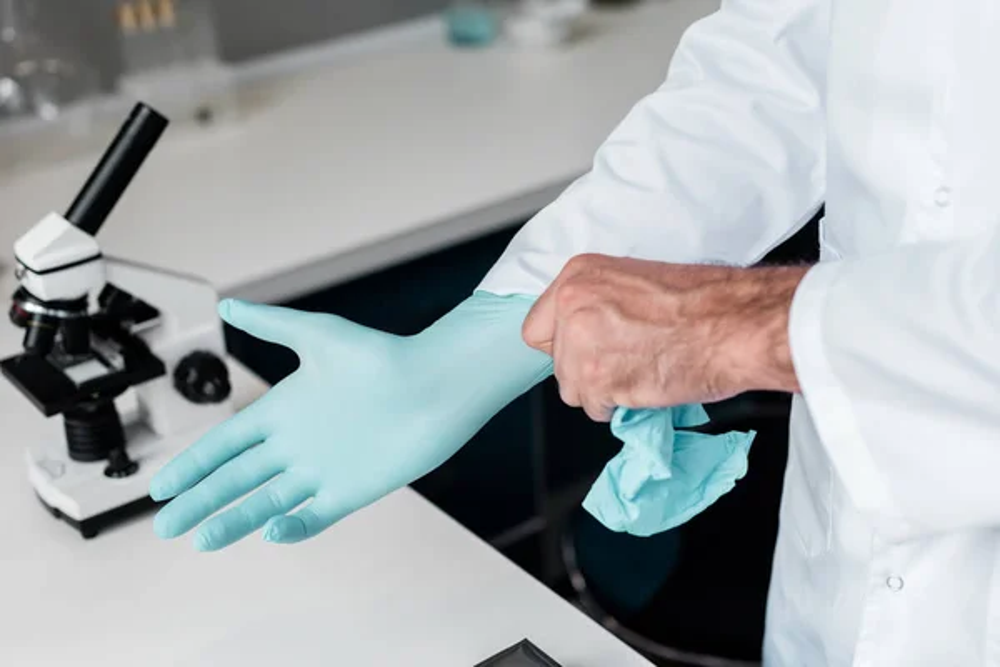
Before I do anything, I need to know how wide the blue latex glove at 347,417 is. Report lengths in feet. Return JSON. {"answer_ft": 0.4}
What length does the microscope eyepiece have (feet)? Return JSON. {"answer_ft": 0.3}
How long is the blue latex glove at 347,417, measured along its longest visible side (feet)? Return JSON. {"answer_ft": 0.8}
